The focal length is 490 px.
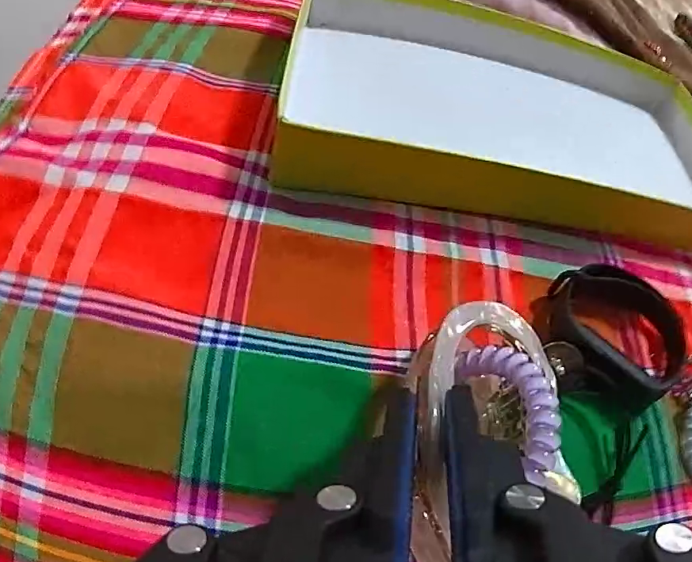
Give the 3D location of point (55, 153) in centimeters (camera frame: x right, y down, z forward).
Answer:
(-12.7, -5.3, 17.8)

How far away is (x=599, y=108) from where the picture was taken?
282mm

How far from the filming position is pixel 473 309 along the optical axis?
0.438 ft

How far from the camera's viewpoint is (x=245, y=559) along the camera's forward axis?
6.9 centimetres

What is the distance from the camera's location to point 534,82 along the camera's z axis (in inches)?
11.04

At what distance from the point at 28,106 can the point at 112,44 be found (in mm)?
61

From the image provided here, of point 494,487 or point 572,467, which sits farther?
point 572,467

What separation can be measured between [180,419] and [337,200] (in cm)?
10.4

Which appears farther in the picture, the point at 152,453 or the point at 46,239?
the point at 46,239

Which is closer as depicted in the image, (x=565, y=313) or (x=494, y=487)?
(x=494, y=487)

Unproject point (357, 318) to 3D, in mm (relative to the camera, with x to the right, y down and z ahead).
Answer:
(4, 13, 167)

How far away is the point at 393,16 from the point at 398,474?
0.27 meters

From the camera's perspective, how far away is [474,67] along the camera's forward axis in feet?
0.90

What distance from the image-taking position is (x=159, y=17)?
0.25 meters

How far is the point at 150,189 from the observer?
17.6 cm

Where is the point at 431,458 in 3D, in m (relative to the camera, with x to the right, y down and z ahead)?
(0.019, 0.042, 0.109)

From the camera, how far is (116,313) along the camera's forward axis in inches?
5.84

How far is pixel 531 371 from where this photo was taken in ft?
0.41

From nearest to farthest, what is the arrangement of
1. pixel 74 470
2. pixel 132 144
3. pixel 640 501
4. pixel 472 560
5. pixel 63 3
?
pixel 472 560 < pixel 74 470 < pixel 640 501 < pixel 132 144 < pixel 63 3

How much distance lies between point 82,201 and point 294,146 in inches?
3.36

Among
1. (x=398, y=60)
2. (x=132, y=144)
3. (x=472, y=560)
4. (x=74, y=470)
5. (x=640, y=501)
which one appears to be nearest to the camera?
(x=472, y=560)

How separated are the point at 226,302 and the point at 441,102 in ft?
0.52
